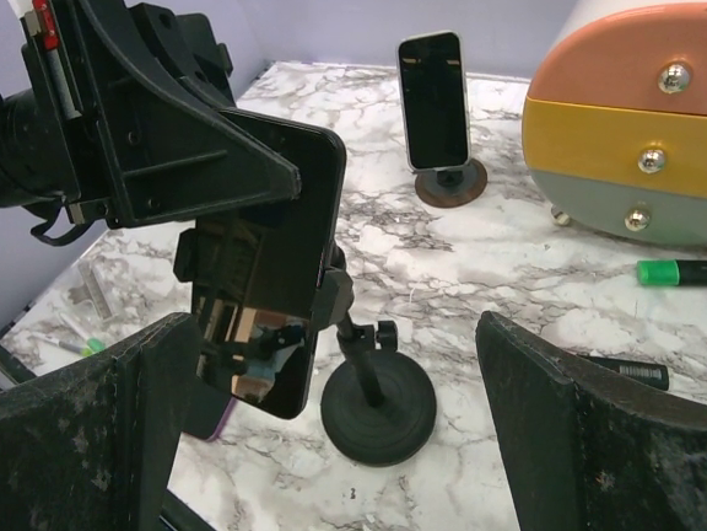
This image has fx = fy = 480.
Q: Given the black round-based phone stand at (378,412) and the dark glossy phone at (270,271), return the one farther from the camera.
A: the black round-based phone stand
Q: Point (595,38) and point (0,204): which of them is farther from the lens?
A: point (595,38)
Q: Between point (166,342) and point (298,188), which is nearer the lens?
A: point (166,342)
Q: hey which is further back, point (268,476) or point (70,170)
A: point (268,476)
